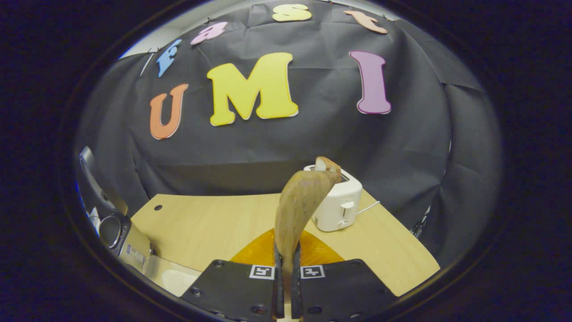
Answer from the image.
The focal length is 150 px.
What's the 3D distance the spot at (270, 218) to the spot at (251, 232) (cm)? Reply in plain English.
The estimated distance from the spot at (251, 232) to the spot at (270, 218) is 9.1 cm.
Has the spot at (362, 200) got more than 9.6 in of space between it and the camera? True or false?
True.
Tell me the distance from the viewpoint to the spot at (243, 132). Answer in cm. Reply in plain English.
Seen from the camera, the spot at (243, 132) lies at a depth of 54.0 cm.
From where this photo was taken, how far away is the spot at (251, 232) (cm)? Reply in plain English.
The range from the camera to the spot at (251, 232) is 43.1 cm.
